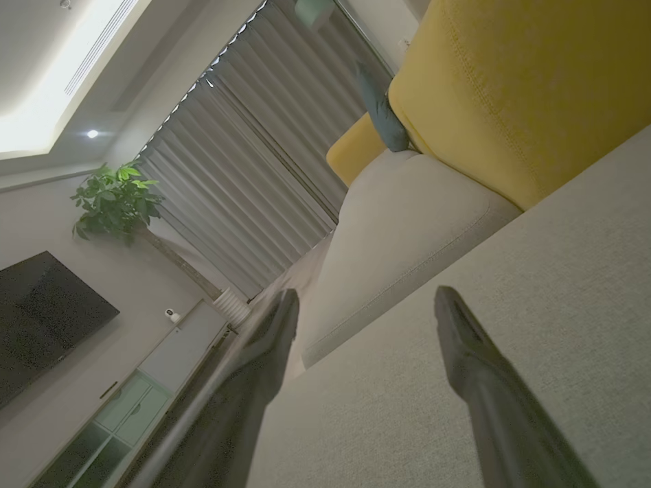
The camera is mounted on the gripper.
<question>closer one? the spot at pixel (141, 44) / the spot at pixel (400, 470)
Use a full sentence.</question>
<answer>In the depth comparison of the spot at pixel (141, 44) and the spot at pixel (400, 470), the closer one is the spot at pixel (400, 470).</answer>
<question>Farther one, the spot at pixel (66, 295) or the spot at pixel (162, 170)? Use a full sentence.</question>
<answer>From the camera's viewpoint, the farther of the spot at pixel (66, 295) and the spot at pixel (162, 170) is the spot at pixel (162, 170).</answer>
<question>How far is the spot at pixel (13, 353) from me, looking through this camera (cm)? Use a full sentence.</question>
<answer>From the viewpoint of this photo, the spot at pixel (13, 353) is 217 cm away.</answer>
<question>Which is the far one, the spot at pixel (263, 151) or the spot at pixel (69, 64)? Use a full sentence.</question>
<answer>Comparing the spot at pixel (69, 64) and the spot at pixel (263, 151), the more distant object is the spot at pixel (263, 151).</answer>
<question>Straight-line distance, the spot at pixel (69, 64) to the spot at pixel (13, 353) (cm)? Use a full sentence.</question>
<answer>The distance of the spot at pixel (69, 64) from the spot at pixel (13, 353) is about 232 cm.</answer>
